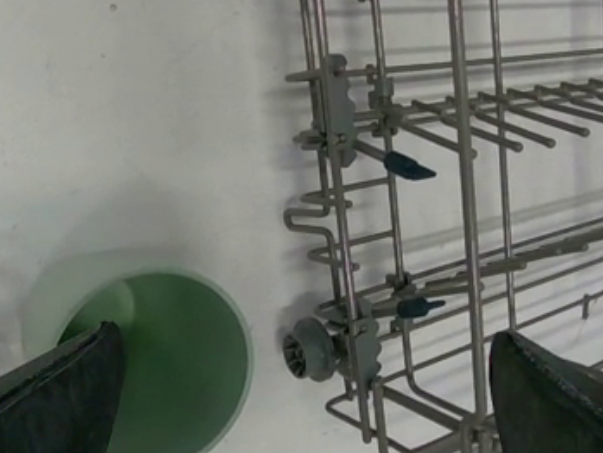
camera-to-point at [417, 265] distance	43 cm.
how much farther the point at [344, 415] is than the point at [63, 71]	10 cm.
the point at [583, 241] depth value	50 cm.
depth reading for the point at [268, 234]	38 cm.
